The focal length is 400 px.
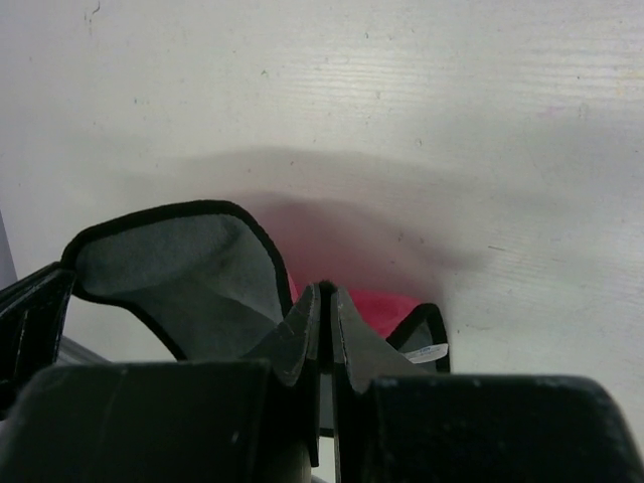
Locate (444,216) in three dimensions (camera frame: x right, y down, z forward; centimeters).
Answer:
(7.5, -2.0, 25.9)

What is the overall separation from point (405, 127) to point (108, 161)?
33.4 centimetres

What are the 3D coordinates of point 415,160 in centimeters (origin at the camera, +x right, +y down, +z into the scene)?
(5.5, -5.7, 25.8)

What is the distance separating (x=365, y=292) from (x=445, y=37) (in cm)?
17.7

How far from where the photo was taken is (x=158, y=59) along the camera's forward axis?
347 mm

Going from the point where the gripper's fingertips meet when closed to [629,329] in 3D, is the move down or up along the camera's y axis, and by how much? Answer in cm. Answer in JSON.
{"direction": "down", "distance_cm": 2.9}

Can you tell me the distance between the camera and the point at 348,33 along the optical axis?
25.7 cm

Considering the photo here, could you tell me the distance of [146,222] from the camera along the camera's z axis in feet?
0.959

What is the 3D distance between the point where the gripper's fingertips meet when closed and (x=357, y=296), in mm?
153

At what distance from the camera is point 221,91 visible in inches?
12.65

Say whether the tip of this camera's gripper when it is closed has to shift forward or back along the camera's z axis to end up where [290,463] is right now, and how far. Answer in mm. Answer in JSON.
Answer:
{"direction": "back", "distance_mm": 88}

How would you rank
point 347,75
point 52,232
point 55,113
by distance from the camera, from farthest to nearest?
point 52,232
point 55,113
point 347,75

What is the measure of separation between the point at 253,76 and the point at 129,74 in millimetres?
152

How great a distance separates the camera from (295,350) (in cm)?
8.7

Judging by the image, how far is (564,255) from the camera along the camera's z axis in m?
0.230

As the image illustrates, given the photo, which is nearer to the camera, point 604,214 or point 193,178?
point 604,214

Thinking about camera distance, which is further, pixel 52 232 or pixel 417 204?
pixel 52 232

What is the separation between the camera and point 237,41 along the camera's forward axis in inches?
11.82

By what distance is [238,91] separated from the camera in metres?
0.313

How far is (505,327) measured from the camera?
259mm

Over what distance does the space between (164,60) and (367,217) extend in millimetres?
231

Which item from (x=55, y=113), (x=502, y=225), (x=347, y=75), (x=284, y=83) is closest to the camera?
(x=502, y=225)

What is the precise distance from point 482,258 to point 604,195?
74 mm

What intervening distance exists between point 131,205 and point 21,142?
223 millimetres

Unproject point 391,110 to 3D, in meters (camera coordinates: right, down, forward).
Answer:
(0.040, -0.090, 0.257)

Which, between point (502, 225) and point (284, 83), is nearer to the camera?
point (502, 225)

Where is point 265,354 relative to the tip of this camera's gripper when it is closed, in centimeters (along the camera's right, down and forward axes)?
(-1.3, 0.5, -6.5)
